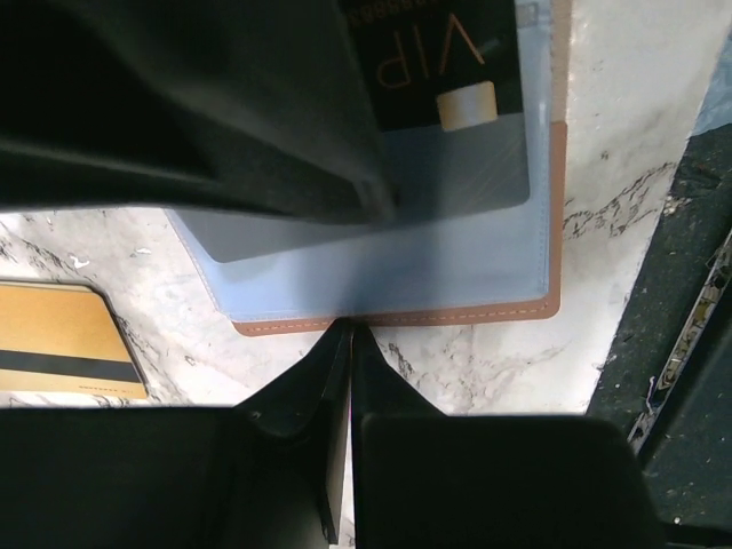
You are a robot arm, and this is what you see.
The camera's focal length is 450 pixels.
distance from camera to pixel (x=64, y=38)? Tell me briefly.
Somewhere near 1.4 inches.
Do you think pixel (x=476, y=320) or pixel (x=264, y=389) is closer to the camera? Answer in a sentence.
That's pixel (x=264, y=389).
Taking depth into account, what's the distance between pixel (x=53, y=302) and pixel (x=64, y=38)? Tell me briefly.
About 6.0 inches apart.
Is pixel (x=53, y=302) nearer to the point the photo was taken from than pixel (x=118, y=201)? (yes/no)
no
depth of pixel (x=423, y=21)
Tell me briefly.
3.1 inches.
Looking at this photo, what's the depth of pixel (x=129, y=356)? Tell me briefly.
Somewhere near 6.8 inches.
